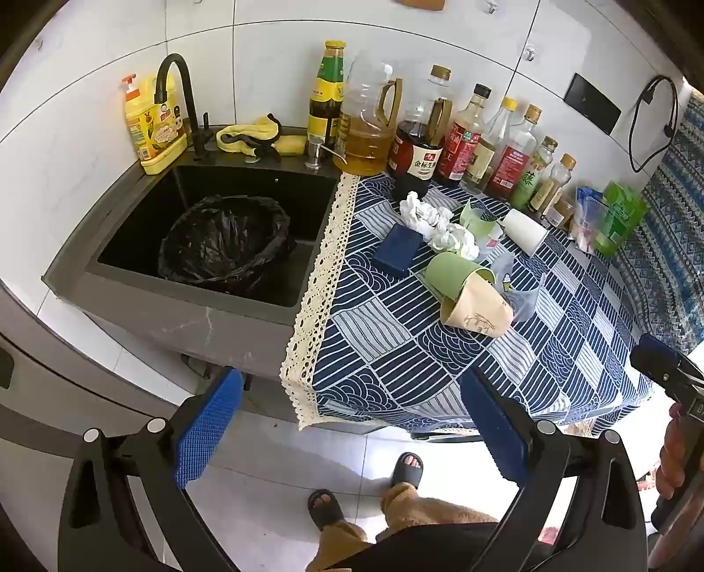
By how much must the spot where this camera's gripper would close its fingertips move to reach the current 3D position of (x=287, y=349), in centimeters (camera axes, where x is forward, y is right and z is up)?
(17.3, -7.5, -3.0)

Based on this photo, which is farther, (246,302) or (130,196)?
(130,196)

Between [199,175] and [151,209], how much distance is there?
0.450ft

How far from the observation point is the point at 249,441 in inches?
37.32

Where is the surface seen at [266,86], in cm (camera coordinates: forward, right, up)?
(45.6, -19.4, 46.6)

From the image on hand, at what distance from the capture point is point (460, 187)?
0.561 metres

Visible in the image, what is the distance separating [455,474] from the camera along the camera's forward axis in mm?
980

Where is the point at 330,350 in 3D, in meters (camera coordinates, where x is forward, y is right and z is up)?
(0.307, -0.026, -0.065)

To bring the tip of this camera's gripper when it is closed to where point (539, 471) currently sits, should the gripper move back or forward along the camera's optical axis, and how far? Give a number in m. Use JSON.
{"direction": "back", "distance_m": 0.083}

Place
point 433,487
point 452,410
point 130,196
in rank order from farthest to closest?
point 433,487
point 130,196
point 452,410

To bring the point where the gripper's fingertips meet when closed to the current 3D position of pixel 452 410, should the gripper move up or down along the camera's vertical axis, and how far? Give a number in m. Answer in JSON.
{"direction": "down", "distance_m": 0.108}

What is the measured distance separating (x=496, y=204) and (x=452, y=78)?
0.305 meters

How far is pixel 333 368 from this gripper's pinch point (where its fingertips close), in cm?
17.1

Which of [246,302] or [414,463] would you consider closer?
[246,302]

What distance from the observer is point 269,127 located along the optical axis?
50.6cm

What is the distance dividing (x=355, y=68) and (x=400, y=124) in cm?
14.1

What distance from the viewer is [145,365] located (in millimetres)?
625

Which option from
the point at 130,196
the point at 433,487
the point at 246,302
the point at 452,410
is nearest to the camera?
the point at 452,410

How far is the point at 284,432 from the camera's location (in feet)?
3.270

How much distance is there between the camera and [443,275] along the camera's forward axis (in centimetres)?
35.2

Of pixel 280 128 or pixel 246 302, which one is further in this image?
pixel 280 128

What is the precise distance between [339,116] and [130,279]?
19.09 inches

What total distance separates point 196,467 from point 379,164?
1.825 ft

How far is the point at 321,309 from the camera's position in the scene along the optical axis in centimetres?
33.6

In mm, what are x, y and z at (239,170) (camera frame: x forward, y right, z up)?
(501, -243, 262)

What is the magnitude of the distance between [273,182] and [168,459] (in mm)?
557

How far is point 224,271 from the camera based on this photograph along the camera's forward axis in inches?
22.39
